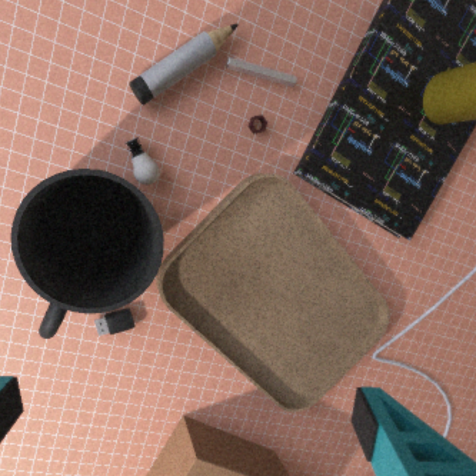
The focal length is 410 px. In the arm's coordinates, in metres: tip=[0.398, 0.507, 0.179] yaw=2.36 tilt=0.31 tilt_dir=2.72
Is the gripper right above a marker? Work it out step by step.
Marker: at (179, 63)
Going straight down, the gripper lands at: (131, 244)
Error right in the image: about 0.037 m
Error up in the image: about 0.130 m
Image right, in the arm's axes = (cos(yaw), sin(yaw)) = (cos(2.36), sin(2.36)) = (-0.710, 0.704)
Image up, in the arm's axes = (-sin(yaw), cos(yaw)) = (-0.704, -0.710)
Move = error right * image right + error up * image up = 0.037 * (-0.710, 0.704) + 0.130 * (-0.704, -0.710) = (-0.118, -0.066) m
Goal = tip + move = (0.398, 0.507) + (-0.118, -0.066) = (0.280, 0.441) m
Distance to move = sqrt((-0.118)^2 + (-0.066)^2) = 0.135 m
Lined up (within 0.02 m)? 0.135 >= 0.02, so no
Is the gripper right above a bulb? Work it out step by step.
Bulb: at (142, 163)
Going straight down, the gripper lands at: (131, 244)
Error right in the image: about 0.009 m
Error up in the image: about 0.061 m
Image right, in the arm's axes = (cos(yaw), sin(yaw)) = (cos(2.36), sin(2.36)) = (-0.710, 0.704)
Image up, in the arm's axes = (-sin(yaw), cos(yaw)) = (-0.704, -0.710)
Move = error right * image right + error up * image up = 0.009 * (-0.710, 0.704) + 0.061 * (-0.704, -0.710) = (-0.049, -0.037) m
Goal = tip + move = (0.398, 0.507) + (-0.049, -0.037) = (0.349, 0.470) m
Distance to move = sqrt((-0.049)^2 + (-0.037)^2) = 0.061 m
Lined up (within 0.02 m)? 0.061 >= 0.02, so no
